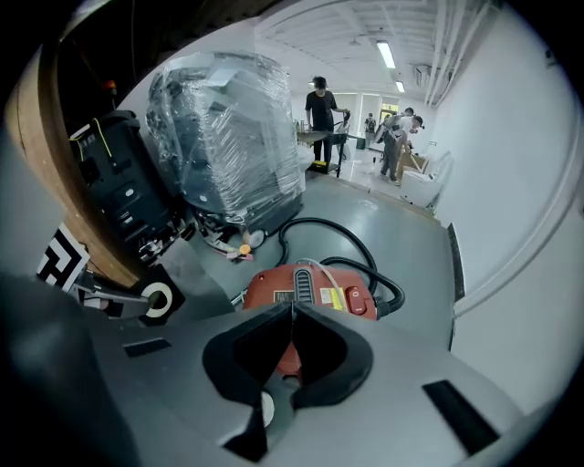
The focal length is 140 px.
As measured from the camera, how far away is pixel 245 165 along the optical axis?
567 millimetres

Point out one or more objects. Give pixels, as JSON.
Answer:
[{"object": "white ring", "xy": [157, 300]}]

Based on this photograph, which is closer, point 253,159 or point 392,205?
point 253,159

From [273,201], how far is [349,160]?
3635mm

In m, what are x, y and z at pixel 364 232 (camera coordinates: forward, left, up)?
(0.949, -0.544, 0.022)

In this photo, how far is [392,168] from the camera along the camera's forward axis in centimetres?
235.4

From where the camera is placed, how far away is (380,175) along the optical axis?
2.55 meters

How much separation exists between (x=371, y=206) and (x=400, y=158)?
2453 millimetres

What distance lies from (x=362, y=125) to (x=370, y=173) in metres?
3.57

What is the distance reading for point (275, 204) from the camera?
2.740 ft

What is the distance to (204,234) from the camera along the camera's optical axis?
84.0 centimetres

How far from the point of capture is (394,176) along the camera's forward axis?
7.814 ft

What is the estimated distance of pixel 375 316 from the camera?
0.685ft

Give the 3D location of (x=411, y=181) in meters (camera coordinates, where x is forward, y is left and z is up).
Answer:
(1.696, -1.927, 0.848)

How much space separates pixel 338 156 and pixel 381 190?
920 mm

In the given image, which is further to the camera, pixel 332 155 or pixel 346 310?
pixel 332 155

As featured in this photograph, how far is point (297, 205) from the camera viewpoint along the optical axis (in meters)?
1.05

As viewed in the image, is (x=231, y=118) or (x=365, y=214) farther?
(x=365, y=214)
